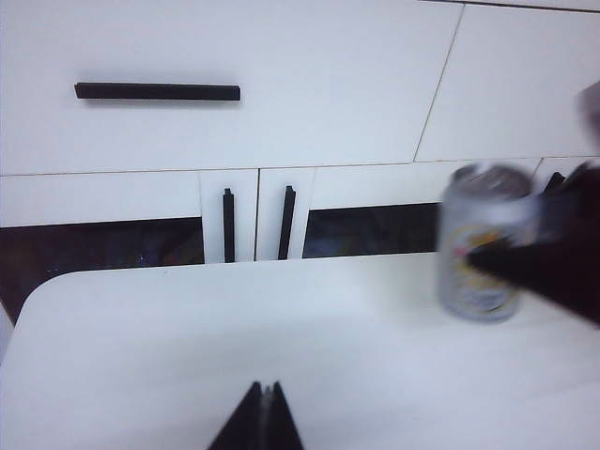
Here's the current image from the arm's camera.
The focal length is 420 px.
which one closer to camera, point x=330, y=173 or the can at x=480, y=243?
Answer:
The can at x=480, y=243
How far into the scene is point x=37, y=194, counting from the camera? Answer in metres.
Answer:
0.475 m
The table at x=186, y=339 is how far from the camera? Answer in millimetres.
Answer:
455 mm
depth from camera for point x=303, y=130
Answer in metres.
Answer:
0.488 m
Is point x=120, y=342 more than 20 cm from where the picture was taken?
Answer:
Yes
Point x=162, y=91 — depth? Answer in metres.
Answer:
0.414 m
